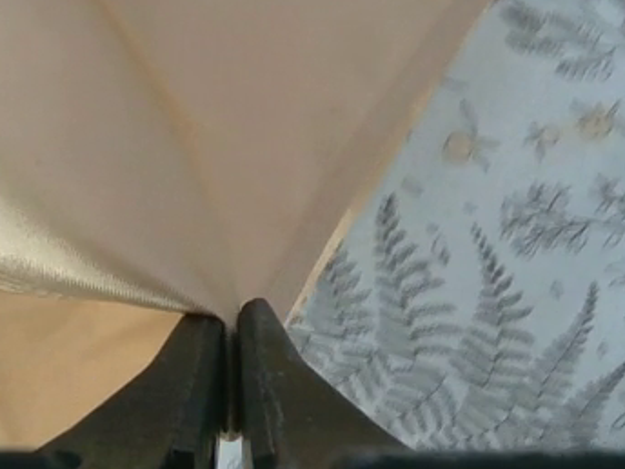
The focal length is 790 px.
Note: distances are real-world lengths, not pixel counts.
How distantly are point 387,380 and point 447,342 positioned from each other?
0.024 meters

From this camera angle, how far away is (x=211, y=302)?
0.140 meters

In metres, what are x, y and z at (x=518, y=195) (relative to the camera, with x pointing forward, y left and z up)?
(0.256, -0.065, 0.013)

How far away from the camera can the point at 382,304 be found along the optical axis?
0.265m

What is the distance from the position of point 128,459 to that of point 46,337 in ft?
0.679

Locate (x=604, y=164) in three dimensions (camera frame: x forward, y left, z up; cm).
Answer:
(25.5, -9.0, 2.2)

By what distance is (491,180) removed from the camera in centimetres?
25.5

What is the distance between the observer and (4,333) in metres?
0.266

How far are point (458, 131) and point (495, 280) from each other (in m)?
0.050

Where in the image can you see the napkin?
[2,46]

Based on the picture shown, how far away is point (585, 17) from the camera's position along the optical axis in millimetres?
244

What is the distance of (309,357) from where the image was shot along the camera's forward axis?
0.269m

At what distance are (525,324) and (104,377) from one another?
144 millimetres

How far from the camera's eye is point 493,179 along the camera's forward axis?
255mm

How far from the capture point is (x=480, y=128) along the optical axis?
25.2 cm
